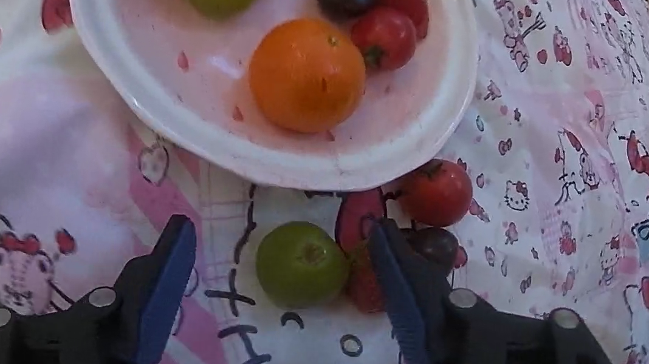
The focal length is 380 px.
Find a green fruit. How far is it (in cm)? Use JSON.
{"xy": [302, 272], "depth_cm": 11.6}
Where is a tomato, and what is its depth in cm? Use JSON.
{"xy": [436, 193], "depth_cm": 14.3}
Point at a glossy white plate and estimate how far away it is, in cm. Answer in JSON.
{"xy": [454, 80], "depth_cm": 17.0}
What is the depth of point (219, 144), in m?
0.118
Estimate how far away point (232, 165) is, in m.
0.115
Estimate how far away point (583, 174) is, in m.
0.201
